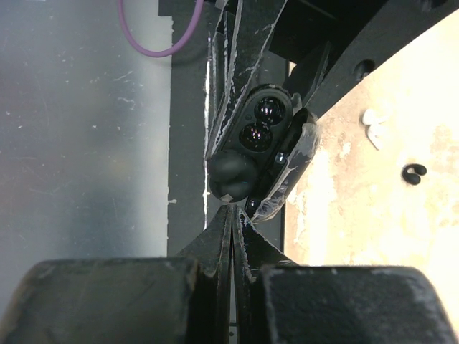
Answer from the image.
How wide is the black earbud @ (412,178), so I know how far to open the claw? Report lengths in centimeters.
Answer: Approx. 2.0 centimetres.
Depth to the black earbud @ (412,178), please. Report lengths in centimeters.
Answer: Approx. 33.5 centimetres.
